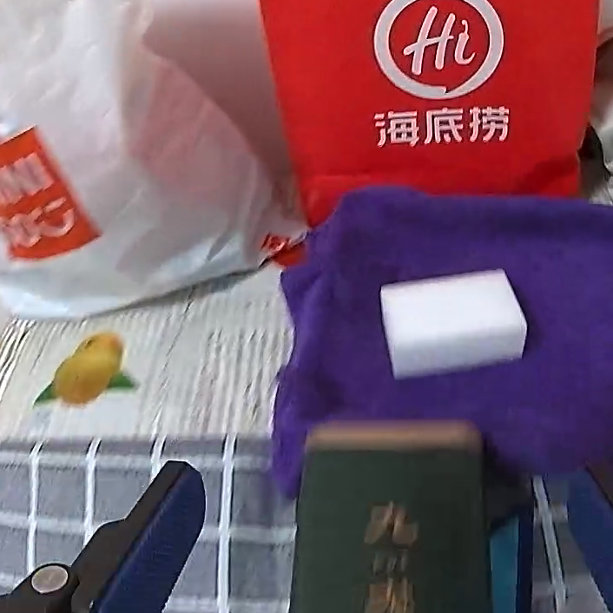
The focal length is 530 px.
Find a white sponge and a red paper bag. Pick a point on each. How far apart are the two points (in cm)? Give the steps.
White sponge: at (445, 324), depth: about 30.5 cm
Red paper bag: at (431, 7), depth: about 29.4 cm
Gap in the image plane: about 20.1 cm
Depth gap = 30.5 - 29.4 = 1.1 cm
Distance = sqrt(gap in the image plane^2 + depth gap^2) = sqrt(20.1^2 + 1.1^2) = 20.1 cm
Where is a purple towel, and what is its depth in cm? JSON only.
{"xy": [590, 395], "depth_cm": 30.1}
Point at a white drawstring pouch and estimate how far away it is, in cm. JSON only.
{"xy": [98, 183], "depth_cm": 27.2}
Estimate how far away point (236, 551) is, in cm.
24.7
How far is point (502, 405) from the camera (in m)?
0.301
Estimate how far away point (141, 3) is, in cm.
24.4
